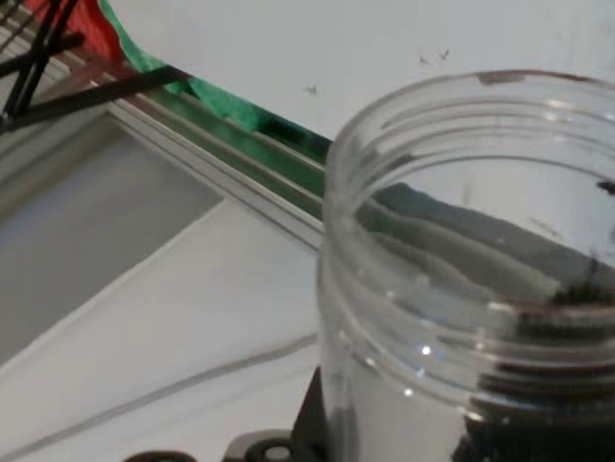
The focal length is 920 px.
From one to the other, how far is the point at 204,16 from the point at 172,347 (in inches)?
11.96

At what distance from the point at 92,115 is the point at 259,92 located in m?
0.52

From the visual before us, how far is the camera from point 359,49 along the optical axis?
48.1 cm

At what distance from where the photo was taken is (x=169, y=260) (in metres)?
0.89

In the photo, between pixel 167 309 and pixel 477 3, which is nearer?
pixel 477 3

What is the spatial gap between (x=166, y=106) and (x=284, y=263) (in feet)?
0.83

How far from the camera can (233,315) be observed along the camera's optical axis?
79.9cm

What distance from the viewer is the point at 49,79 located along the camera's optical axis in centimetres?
118.2

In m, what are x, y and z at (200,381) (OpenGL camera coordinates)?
(-0.088, -0.123, -0.755)

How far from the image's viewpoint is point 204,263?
865 millimetres

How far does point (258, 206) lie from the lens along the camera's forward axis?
2.759 feet

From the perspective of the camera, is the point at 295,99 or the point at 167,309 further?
the point at 167,309

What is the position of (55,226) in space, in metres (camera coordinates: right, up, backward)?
(-0.272, 0.005, -1.002)

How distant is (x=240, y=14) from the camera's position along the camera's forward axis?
573 mm

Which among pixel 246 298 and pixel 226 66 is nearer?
pixel 226 66

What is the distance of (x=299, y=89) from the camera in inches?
22.52

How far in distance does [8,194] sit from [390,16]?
0.73 meters
